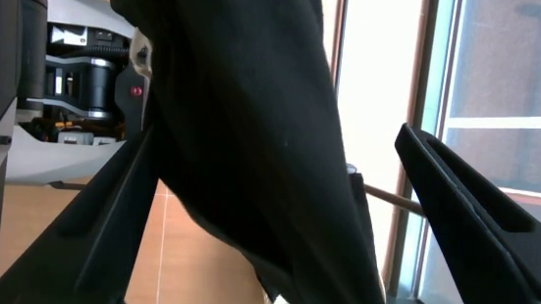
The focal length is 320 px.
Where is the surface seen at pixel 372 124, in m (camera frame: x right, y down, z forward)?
(0.402, -0.111, 1.264)

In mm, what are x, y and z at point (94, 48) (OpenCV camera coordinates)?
(-489, -289, 853)

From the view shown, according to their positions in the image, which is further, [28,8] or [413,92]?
[413,92]

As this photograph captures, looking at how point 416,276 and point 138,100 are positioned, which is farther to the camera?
point 416,276

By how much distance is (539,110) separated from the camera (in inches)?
35.16

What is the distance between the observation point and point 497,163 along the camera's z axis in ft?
3.293

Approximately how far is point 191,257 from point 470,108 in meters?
1.112

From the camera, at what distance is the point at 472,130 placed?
1.121m

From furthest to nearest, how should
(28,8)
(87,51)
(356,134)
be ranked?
(356,134) → (87,51) → (28,8)

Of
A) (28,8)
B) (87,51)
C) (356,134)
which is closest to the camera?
(28,8)

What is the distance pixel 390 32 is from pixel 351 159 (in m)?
0.521

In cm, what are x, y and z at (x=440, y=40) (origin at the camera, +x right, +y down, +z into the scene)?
(66.1, -43.5, 124.9)

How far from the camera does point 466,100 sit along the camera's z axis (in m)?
1.164

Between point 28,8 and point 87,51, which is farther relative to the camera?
point 87,51

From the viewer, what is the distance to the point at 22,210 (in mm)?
1051

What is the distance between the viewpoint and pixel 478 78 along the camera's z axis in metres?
1.121

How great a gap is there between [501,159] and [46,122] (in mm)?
1383

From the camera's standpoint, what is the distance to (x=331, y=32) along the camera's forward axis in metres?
1.197

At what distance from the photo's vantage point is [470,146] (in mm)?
1115

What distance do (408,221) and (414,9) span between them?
33.34 inches

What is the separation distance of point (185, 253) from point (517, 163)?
3.506ft

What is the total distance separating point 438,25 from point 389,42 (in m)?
0.198

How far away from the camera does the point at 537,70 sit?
91.3 centimetres
